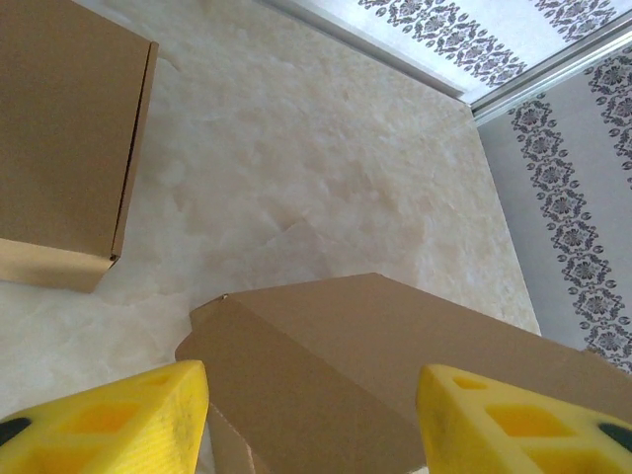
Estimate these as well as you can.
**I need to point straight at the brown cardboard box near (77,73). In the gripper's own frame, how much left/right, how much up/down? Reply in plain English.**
Shift 13.3 cm left and 6.1 cm up.

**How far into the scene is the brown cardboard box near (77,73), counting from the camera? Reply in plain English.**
Estimated at 21.6 cm.

